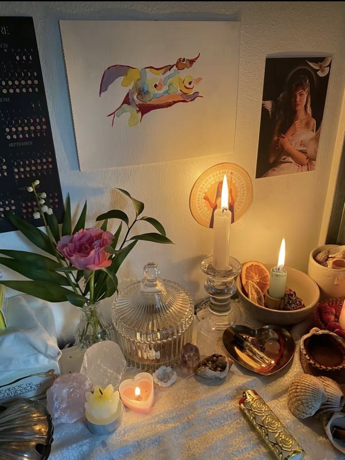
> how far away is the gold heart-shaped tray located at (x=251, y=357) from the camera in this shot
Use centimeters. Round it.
61
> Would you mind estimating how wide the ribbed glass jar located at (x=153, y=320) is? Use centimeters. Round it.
9
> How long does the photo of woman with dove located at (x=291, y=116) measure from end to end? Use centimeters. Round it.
15
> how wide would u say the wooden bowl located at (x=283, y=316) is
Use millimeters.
93
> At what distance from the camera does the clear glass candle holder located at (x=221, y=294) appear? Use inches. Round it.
26
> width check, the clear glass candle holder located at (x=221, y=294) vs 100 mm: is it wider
no
